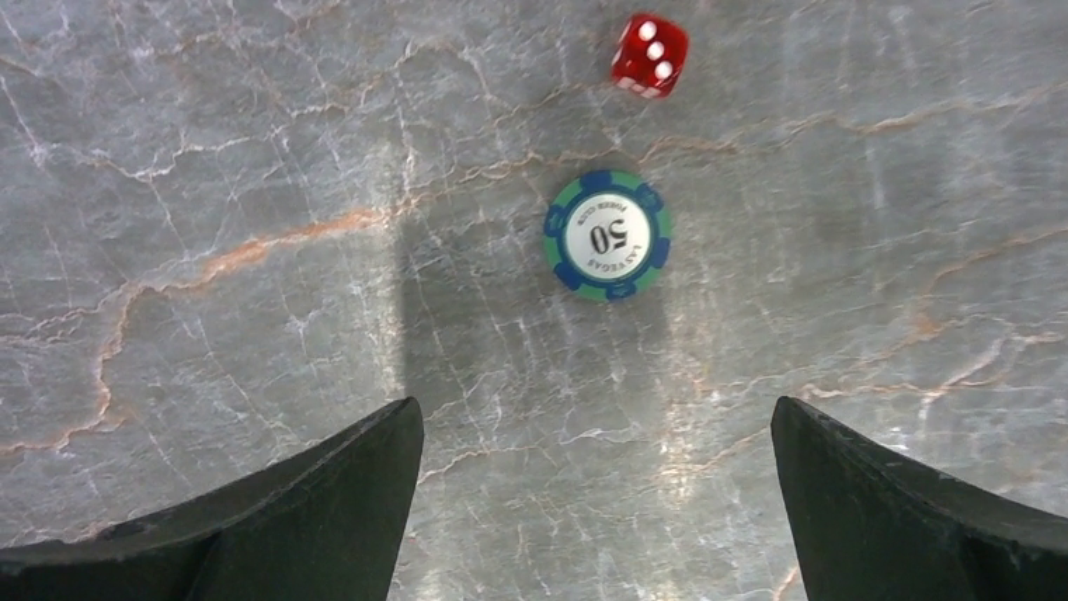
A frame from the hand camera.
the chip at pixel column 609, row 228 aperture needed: 1.5 in
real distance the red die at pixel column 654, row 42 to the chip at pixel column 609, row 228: 2.1 in
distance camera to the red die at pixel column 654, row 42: 6.4 in
